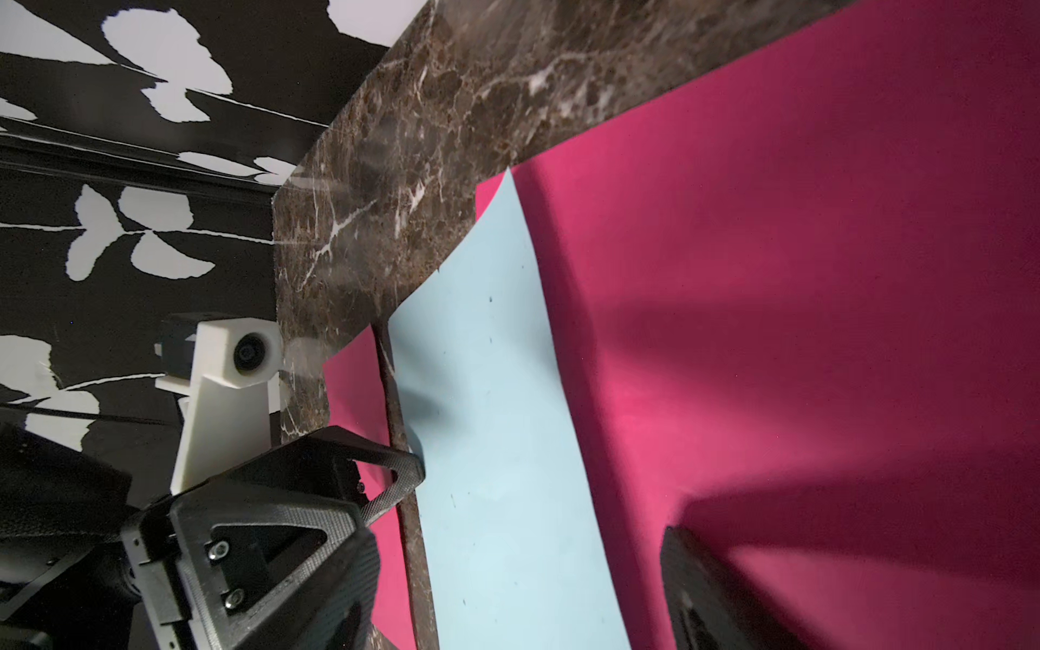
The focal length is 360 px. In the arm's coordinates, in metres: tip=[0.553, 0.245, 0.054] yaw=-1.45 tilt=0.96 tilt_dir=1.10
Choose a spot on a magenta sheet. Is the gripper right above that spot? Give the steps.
Magenta sheet: at (785, 233)
Spot straight below the gripper: (593, 506)
Error right in the picture ≈ 0.051 m
Error up in the picture ≈ 0.070 m
Picture right, in the arm's axes = (cos(yaw), sin(yaw)) = (cos(-1.45), sin(-1.45)) = (0.121, -0.993)
Picture up, in the arm's axes = (-sin(yaw), cos(yaw)) = (0.993, 0.121)
Move = error right × picture right + error up × picture up = 0.051 × (0.121, -0.993) + 0.070 × (0.993, 0.121) = (0.076, -0.042) m
New position = tip + move = (0.553, 0.245) + (0.076, -0.042) = (0.629, 0.203) m
Distance to move = √(0.076² + (-0.042)²) = 0.087 m
Lined up (within 0.02 m)? 0.087 ≥ 0.02, so no
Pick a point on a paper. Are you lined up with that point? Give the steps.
Paper: at (521, 585)
Spot straight below the gripper: (593, 506)
Error right in the picture ≈ -0.037 m
Error up in the picture ≈ -0.043 m
Picture right, in the arm's axes = (cos(yaw), sin(yaw)) = (cos(-1.45), sin(-1.45)) = (0.121, -0.993)
Picture up, in the arm's axes = (-sin(yaw), cos(yaw)) = (0.993, 0.121)
Move = error right × picture right + error up × picture up = -0.037 × (0.121, -0.993) + (-0.043) × (0.993, 0.121) = (-0.047, 0.032) m
New position = tip + move = (0.553, 0.245) + (-0.047, 0.032) = (0.506, 0.277) m
Distance to move = √((-0.047)² + 0.032²) = 0.057 m
Lined up (within 0.02 m)? 0.057 ≥ 0.02, so no
